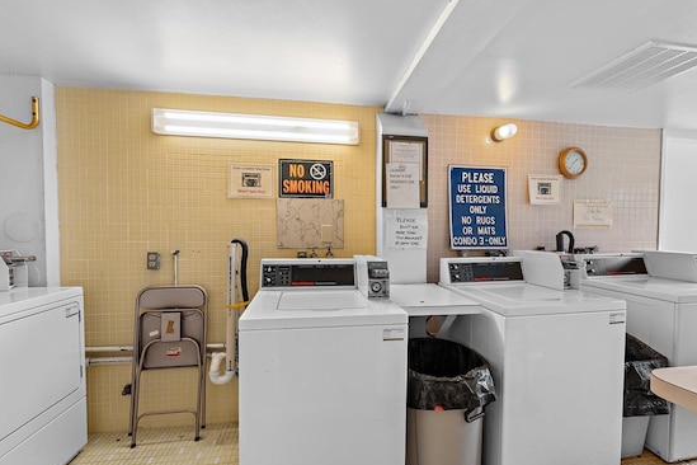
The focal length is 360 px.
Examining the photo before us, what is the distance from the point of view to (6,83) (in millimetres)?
2451

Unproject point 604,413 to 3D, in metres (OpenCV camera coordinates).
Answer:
(1.43, 1.01, 1.88)

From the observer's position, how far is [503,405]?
1.80 metres

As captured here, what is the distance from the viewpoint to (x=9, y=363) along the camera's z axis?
72.0 inches

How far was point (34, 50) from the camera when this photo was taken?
2127 mm

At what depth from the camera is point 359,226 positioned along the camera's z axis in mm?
2848

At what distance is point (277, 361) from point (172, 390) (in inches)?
61.4

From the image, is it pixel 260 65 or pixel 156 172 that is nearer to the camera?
pixel 260 65

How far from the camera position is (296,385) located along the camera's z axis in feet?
5.23

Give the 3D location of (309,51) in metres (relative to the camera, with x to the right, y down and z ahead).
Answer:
(-0.22, -1.01, 2.05)

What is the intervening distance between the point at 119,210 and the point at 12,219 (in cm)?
61

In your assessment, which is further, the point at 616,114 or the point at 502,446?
the point at 616,114

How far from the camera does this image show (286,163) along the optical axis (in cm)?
276

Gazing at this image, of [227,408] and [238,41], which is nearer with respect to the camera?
[238,41]

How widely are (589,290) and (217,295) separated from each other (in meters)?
2.74

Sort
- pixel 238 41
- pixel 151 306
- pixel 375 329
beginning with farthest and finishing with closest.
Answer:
pixel 151 306 > pixel 238 41 > pixel 375 329

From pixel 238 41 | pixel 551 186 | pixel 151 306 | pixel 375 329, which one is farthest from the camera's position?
pixel 551 186

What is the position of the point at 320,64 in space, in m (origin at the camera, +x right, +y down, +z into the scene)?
(-0.16, -1.01, 2.20)

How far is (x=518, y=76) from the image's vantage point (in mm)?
2285

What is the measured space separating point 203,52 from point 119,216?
1325 millimetres

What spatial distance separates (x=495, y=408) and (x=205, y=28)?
97.9 inches

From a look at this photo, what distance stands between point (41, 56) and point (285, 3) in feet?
5.26

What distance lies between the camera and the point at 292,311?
1715 mm
